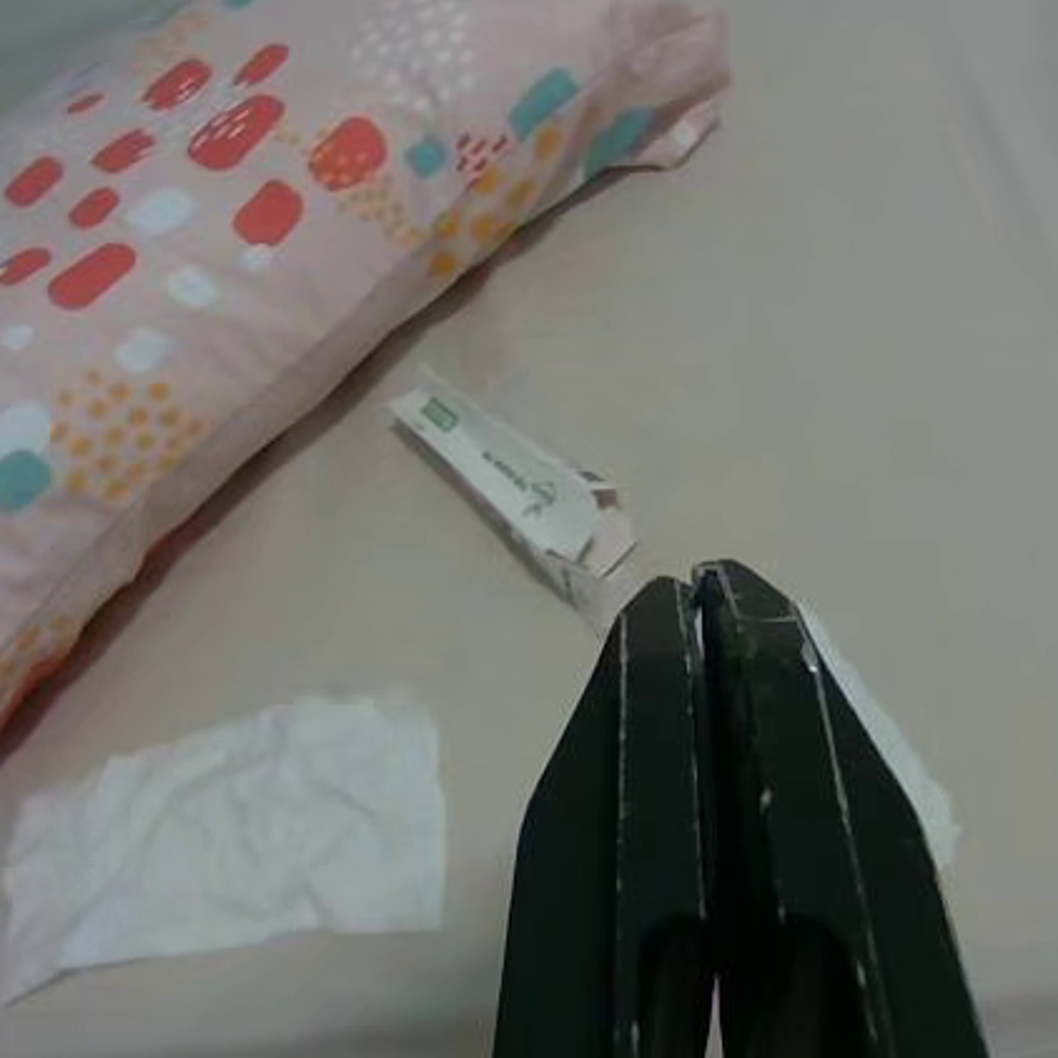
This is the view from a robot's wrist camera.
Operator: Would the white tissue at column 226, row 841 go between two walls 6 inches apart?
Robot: Yep
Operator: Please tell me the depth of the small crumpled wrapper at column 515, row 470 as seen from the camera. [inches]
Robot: 16.9 inches
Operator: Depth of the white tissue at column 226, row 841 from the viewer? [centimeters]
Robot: 40.2 centimeters
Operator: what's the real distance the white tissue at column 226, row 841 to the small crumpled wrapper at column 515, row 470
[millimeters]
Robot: 185 millimeters
